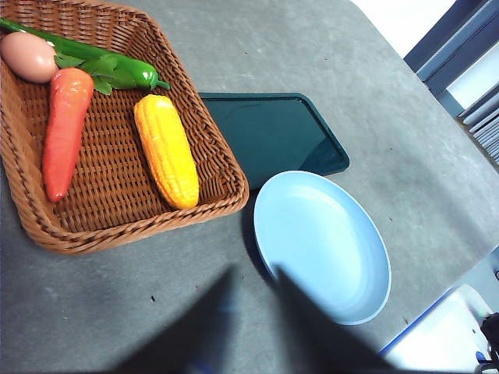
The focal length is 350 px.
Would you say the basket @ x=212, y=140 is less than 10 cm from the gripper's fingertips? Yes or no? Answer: No.
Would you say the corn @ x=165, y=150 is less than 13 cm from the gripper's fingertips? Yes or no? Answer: No.
